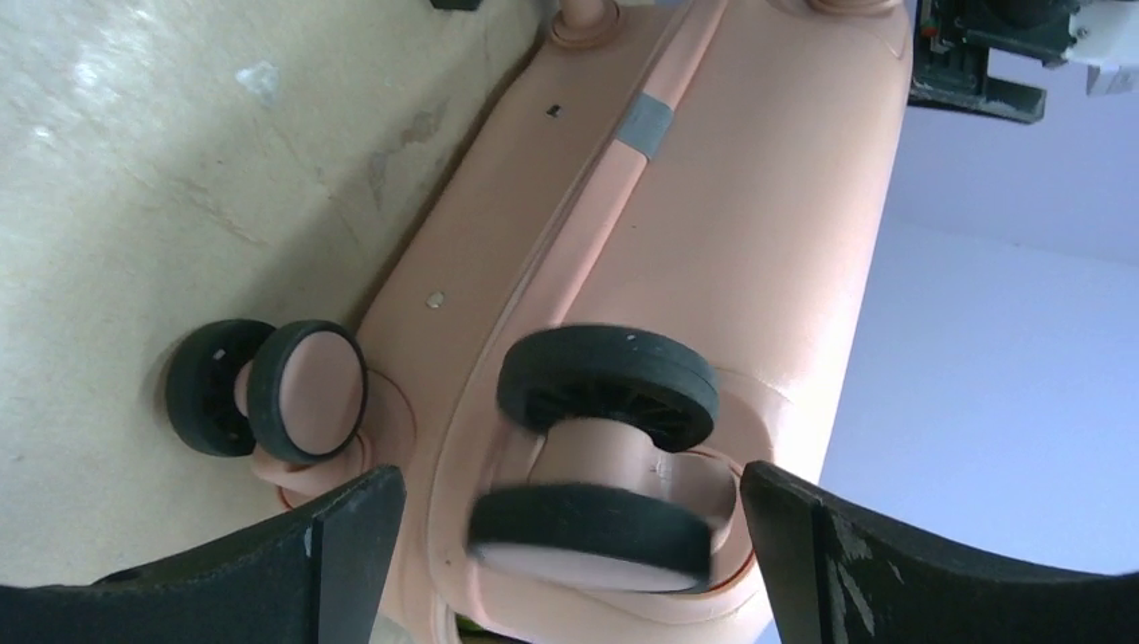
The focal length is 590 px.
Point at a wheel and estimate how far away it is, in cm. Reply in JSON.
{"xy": [219, 348], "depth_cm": 21.4}
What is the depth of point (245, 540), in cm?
7.5
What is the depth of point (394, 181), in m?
0.290
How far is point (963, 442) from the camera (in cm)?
55.2
